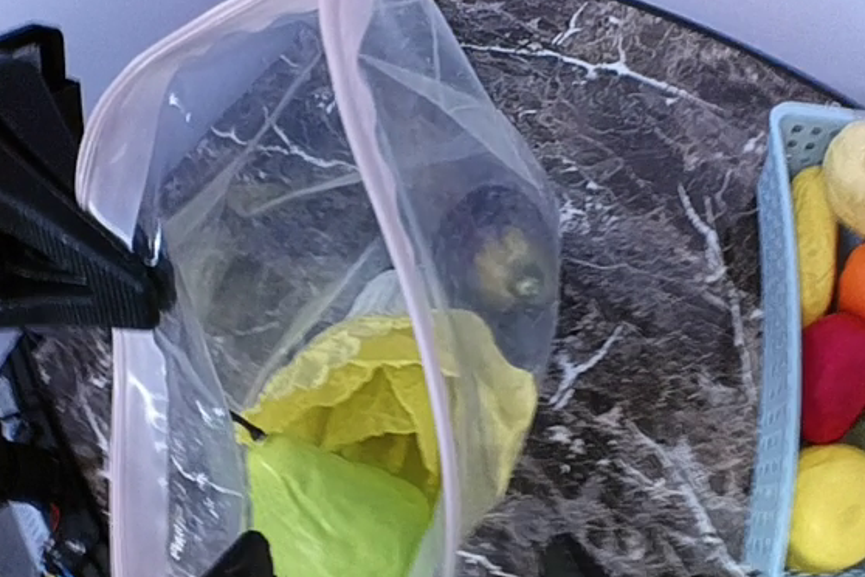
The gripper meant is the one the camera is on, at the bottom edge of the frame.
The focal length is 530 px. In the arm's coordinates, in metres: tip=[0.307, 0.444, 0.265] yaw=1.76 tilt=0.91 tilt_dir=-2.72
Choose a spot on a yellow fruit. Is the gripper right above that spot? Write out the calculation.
Yellow fruit: pixel (840, 515)
Going straight down, the gripper lands at: (524, 529)
Gap right in the image ≈ 0.175 m
Gap up in the image ≈ -0.017 m (measured in the arm's xy plane; from this camera angle, the point appears above the landing spot)
Image right, in the arm's axes = (cos(yaw), sin(yaw)) = (cos(1.76), sin(1.76)) = (-0.188, 0.982)
Image up, in the arm's axes = (-sin(yaw), cos(yaw)) = (-0.982, -0.188)
Move = gap right × image right + gap up × image up = 0.175 × (-0.188, 0.982) + (-0.017) × (-0.982, -0.188) = (-0.016, 0.175) m
Target = tip + move = (0.307, 0.444) + (-0.016, 0.175) = (0.291, 0.619) m
Length of the move = √((-0.016)² + 0.175²) = 0.176 m
Lined up (within 0.02 m)? 0.176 ≥ 0.02, so no
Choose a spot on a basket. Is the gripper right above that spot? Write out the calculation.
Basket: pixel (799, 141)
Going straight down, the gripper lands at: (524, 529)
Gap right in the image ≈ 0.222 m
Gap up in the image ≈ 0.216 m
Image right, in the arm's axes = (cos(yaw), sin(yaw)) = (cos(1.76), sin(1.76)) = (-0.188, 0.982)
Image up, in the arm's axes = (-sin(yaw), cos(yaw)) = (-0.982, -0.188)
Move = gap right × image right + gap up × image up = 0.222 × (-0.188, 0.982) + 0.216 × (-0.982, -0.188) = (-0.254, 0.177) m
Target = tip + move = (0.307, 0.444) + (-0.254, 0.177) = (0.053, 0.621) m
Length of the move = √((-0.254)² + 0.177²) = 0.310 m
Lined up (within 0.02 m)? 0.310 ≥ 0.02, so no
